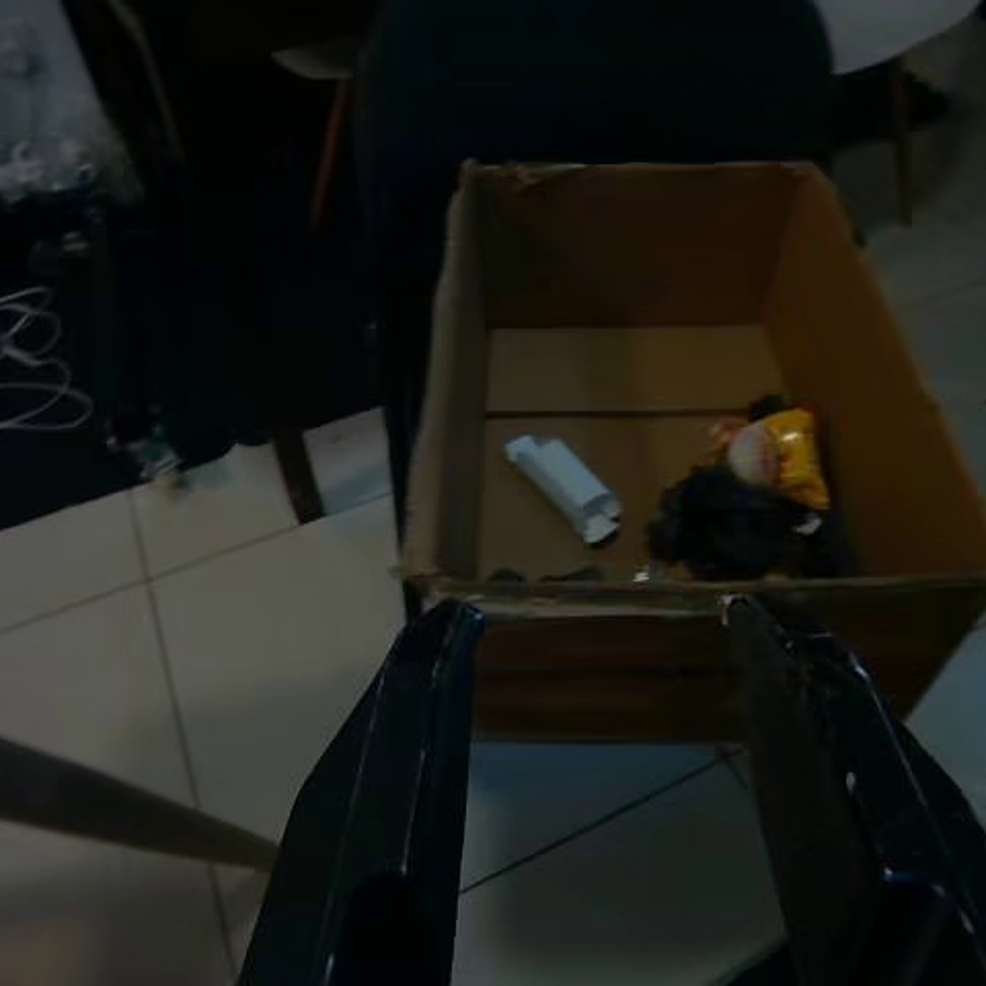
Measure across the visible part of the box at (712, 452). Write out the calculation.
True size ≈ 30.5 cm
Endpoints: (415, 452), (956, 452)
Apparent size = 956 − 415 = 541 px
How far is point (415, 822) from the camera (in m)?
0.070
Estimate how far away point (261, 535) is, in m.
1.136
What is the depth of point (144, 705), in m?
0.972
